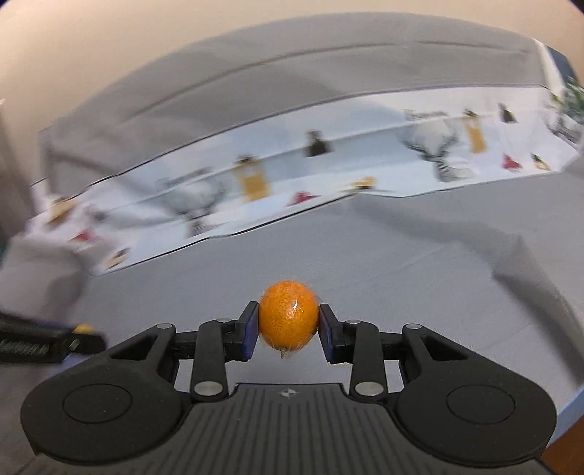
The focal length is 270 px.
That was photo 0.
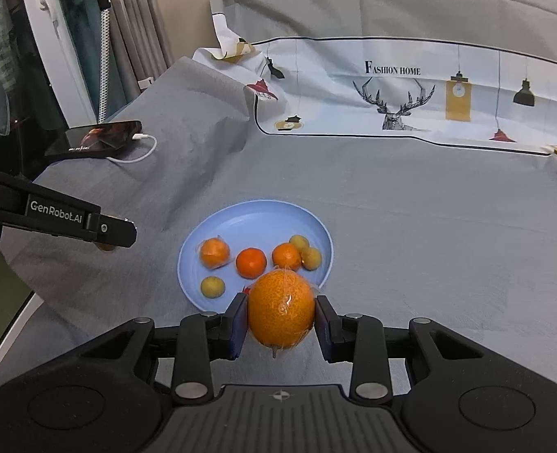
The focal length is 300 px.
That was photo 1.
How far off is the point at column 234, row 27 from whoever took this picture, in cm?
about 62.9 cm
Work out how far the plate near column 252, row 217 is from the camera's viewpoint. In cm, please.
about 44.2 cm
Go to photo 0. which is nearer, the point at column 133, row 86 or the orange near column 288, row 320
the orange near column 288, row 320
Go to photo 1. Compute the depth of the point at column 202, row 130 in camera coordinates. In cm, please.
about 47.5 cm
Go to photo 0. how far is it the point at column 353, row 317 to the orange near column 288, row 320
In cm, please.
about 25.2 cm
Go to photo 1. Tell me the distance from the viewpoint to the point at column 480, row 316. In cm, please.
about 29.0 cm
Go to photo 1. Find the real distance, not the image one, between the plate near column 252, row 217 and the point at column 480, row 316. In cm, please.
about 33.3 cm
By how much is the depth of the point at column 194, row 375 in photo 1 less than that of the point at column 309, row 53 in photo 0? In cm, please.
44.1 cm
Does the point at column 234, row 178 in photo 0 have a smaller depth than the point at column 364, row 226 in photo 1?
no
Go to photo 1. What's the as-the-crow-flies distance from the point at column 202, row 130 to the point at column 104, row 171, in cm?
about 18.5 cm
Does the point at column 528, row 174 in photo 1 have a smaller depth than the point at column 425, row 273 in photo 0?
no
